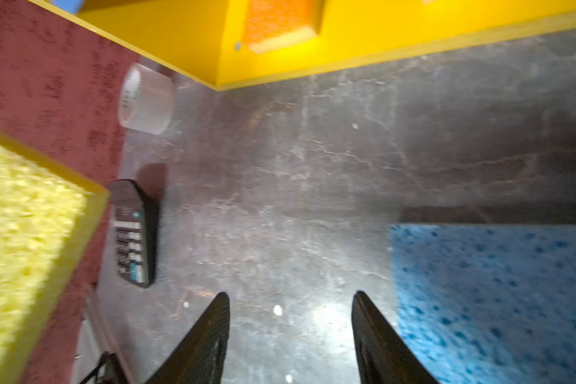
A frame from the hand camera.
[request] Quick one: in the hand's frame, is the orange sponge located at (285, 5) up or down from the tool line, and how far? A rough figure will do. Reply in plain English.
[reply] Looks like 12 cm up.
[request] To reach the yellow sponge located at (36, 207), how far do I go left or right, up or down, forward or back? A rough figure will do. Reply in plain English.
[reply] 11 cm left, 3 cm up and 2 cm forward from the fingertips.
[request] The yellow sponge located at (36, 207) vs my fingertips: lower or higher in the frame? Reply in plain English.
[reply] The yellow sponge located at (36, 207) is higher in the frame.
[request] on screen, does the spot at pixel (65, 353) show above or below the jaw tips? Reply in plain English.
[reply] In the photo, the spot at pixel (65, 353) is below the jaw tips.
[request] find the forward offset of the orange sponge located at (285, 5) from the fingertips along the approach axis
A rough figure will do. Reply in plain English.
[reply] Still 14 cm.
